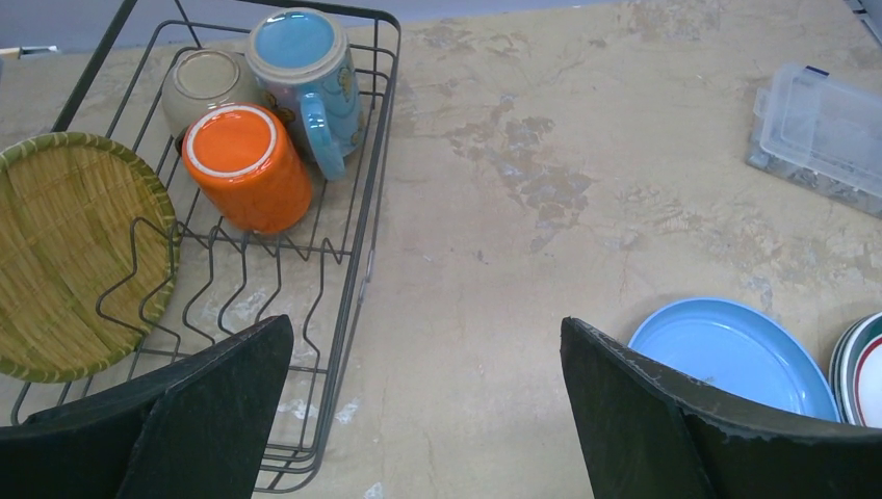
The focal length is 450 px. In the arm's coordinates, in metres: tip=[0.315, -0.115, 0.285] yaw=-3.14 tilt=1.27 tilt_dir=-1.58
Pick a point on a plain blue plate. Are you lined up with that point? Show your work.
Plain blue plate: pixel (708, 337)
Where the gripper would land if it went straight down: (418, 409)
Offset right in the picture: about 0.279 m
Offset up in the picture: about 0.069 m
Picture right, in the arm's axes = (cos(yaw), sin(yaw)) = (cos(-3.14), sin(-3.14)) = (-1.000, -0.002)
Picture up, in the arm's axes = (-sin(yaw), cos(yaw)) = (0.002, -1.000)
Move = offset right * picture right + offset up * picture up = 0.279 * (-1.000, -0.002) + 0.069 * (0.002, -1.000) = (-0.279, -0.070) m
Target = tip + move = (0.315, -0.115) + (-0.279, -0.070) = (0.036, -0.185) m
Distance to move = sqrt((-0.279)^2 + (-0.070)^2) = 0.288 m
Lined up (within 0.02 m)? 0.288 >= 0.02, so no
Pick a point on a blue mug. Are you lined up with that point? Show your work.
Blue mug: pixel (299, 56)
Where the gripper would land if it went straight down: (418, 409)
Offset right in the picture: about -0.105 m
Offset up in the picture: about 0.249 m
Picture right, in the arm's axes = (cos(yaw), sin(yaw)) = (cos(-3.14), sin(-3.14)) = (-1.000, -0.002)
Picture up, in the arm's axes = (-sin(yaw), cos(yaw)) = (0.002, -1.000)
Move = offset right * picture right + offset up * picture up = -0.105 * (-1.000, -0.002) + 0.249 * (0.002, -1.000) = (0.105, -0.249) m
Target = tip + move = (0.315, -0.115) + (0.105, -0.249) = (0.420, -0.364) m
Distance to move = sqrt(0.105^2 + (-0.249)^2) = 0.270 m
Lined up (within 0.02 m)? 0.270 >= 0.02, so no
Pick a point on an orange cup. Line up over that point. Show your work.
Orange cup: pixel (243, 163)
Where the gripper would land if it went straight down: (418, 409)
Offset right in the picture: about -0.144 m
Offset up in the picture: about 0.169 m
Picture right, in the arm's axes = (cos(yaw), sin(yaw)) = (cos(-3.14), sin(-3.14)) = (-1.000, -0.002)
Picture up, in the arm's axes = (-sin(yaw), cos(yaw)) = (0.002, -1.000)
Move = offset right * picture right + offset up * picture up = -0.144 * (-1.000, -0.002) + 0.169 * (0.002, -1.000) = (0.144, -0.169) m
Target = tip + move = (0.315, -0.115) + (0.144, -0.169) = (0.459, -0.284) m
Distance to move = sqrt(0.144^2 + (-0.169)^2) = 0.222 m
Lined up already (within 0.02 m)? 0.222 >= 0.02, so no
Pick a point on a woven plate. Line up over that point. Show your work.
Woven plate: pixel (78, 184)
Where the gripper would land if it went straight down: (418, 409)
Offset right in the picture: about -0.254 m
Offset up in the picture: about 0.138 m
Picture right, in the arm's axes = (cos(yaw), sin(yaw)) = (cos(-3.14), sin(-3.14)) = (-1.000, -0.002)
Picture up, in the arm's axes = (-sin(yaw), cos(yaw)) = (0.002, -1.000)
Move = offset right * picture right + offset up * picture up = -0.254 * (-1.000, -0.002) + 0.138 * (0.002, -1.000) = (0.254, -0.137) m
Target = tip + move = (0.315, -0.115) + (0.254, -0.137) = (0.569, -0.252) m
Distance to move = sqrt(0.254^2 + (-0.137)^2) = 0.289 m
Lined up already (within 0.02 m)? 0.289 >= 0.02, so no
